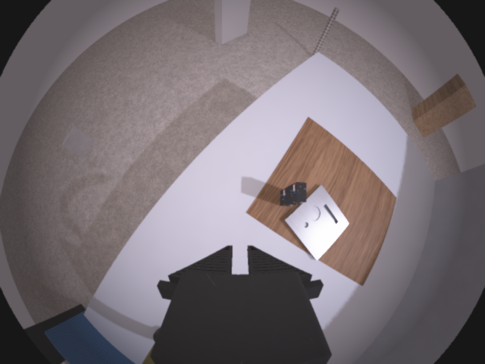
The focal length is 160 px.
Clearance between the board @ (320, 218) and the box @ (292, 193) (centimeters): 1.6
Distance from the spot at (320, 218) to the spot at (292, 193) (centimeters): 13.6
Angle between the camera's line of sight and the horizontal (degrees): 77
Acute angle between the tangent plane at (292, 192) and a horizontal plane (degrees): 89
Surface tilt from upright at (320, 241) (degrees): 90
